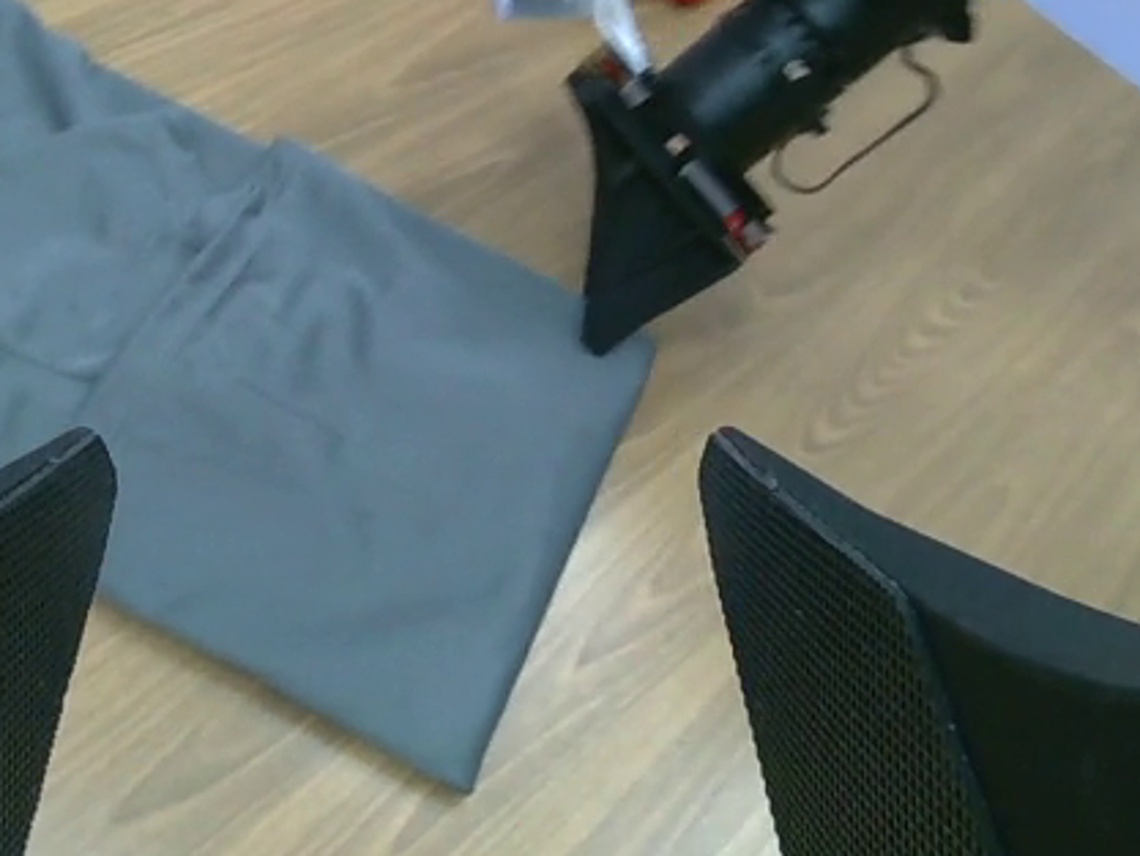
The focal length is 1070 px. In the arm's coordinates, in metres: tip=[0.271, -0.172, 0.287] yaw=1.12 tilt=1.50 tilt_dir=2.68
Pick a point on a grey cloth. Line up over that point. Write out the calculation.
Grey cloth: at (362, 425)
Spot straight below the gripper: (285, 828)
Offset right in the picture: about 0.019 m
Offset up in the picture: about 0.159 m
Picture right, in the arm's axes = (cos(yaw), sin(yaw)) = (cos(1.12), sin(1.12)) = (0.436, 0.900)
Picture up, in the arm's axes = (-sin(yaw), cos(yaw)) = (-0.900, 0.436)
Move = offset right * picture right + offset up * picture up = 0.019 * (0.436, 0.900) + 0.159 * (-0.900, 0.436) = (-0.135, 0.086) m
New position = tip + move = (0.271, -0.172) + (-0.135, 0.086) = (0.136, -0.086) m
Length of the move = sqrt((-0.135)^2 + 0.086^2) = 0.160 m
Already lined up (within 0.02 m)? 0.160 >= 0.02, so no
